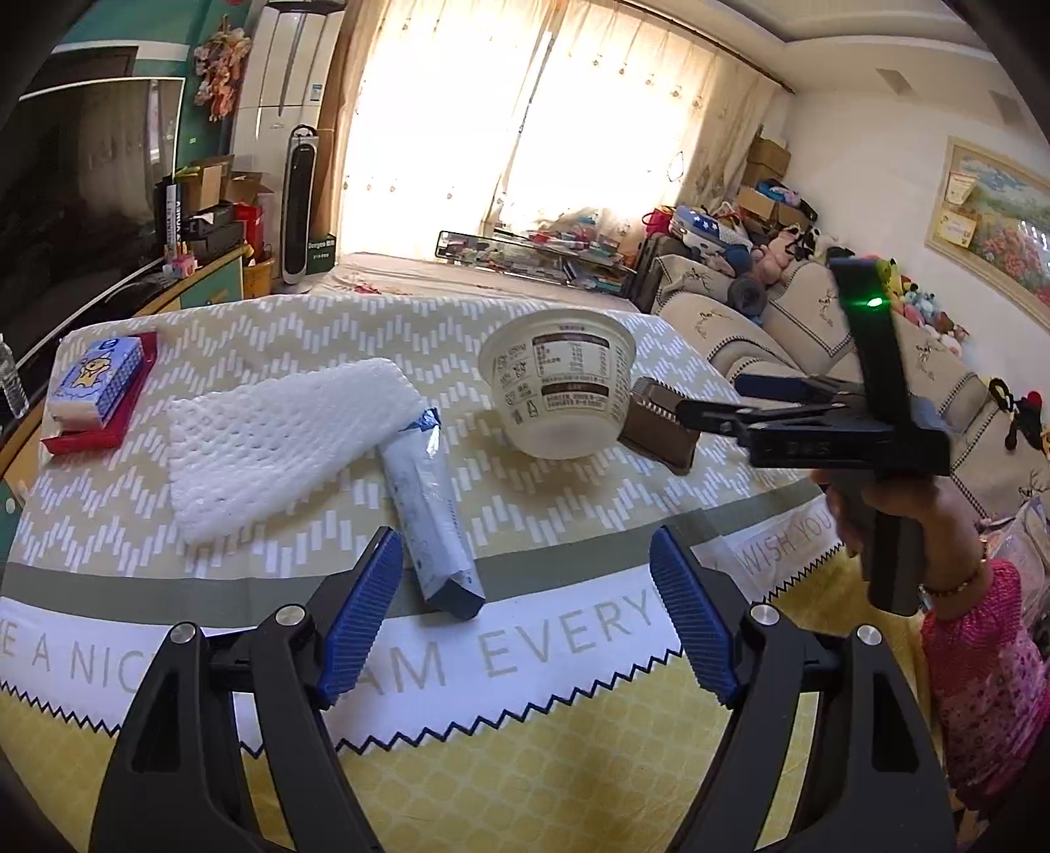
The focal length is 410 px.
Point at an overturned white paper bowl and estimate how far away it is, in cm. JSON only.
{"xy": [558, 388], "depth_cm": 18.9}
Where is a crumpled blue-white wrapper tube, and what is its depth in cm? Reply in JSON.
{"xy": [430, 512], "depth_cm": 15.1}
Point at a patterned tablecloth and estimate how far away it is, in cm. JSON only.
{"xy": [315, 327], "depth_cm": 25.9}
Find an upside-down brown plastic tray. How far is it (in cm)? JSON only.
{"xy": [659, 427], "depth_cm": 25.6}
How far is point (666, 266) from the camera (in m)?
2.04
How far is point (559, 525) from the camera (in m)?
0.20
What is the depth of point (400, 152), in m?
2.04
